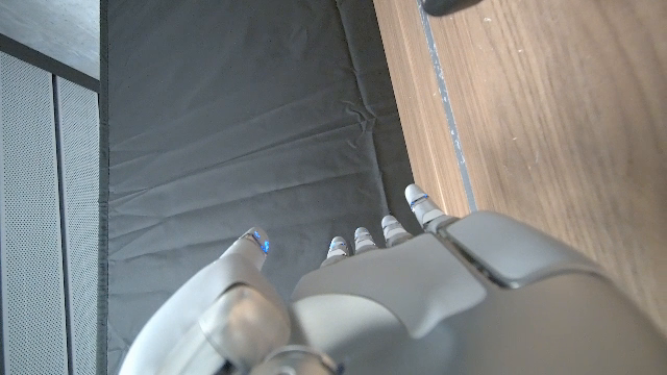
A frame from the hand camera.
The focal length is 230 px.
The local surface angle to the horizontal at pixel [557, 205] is 0 deg.
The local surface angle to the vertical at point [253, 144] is 0 deg.
